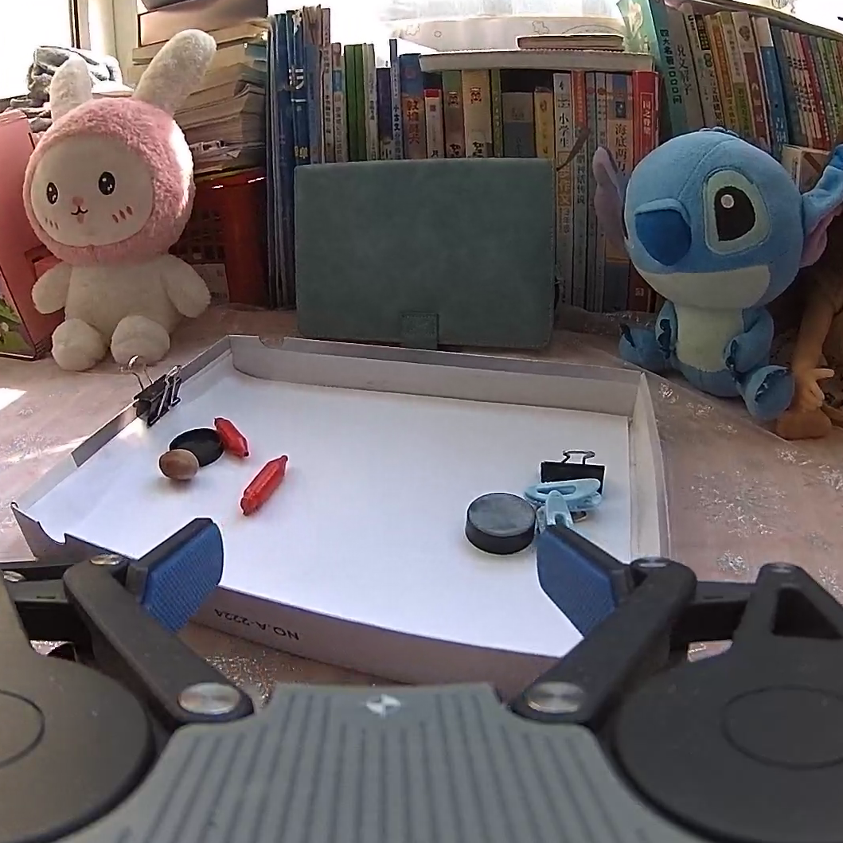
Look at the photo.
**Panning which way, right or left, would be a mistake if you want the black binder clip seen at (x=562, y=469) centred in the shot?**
Left

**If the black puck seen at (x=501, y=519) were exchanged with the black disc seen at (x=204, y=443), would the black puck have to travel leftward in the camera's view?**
Yes

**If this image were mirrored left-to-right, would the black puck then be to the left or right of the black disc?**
Left

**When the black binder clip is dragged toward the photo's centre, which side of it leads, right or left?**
Left

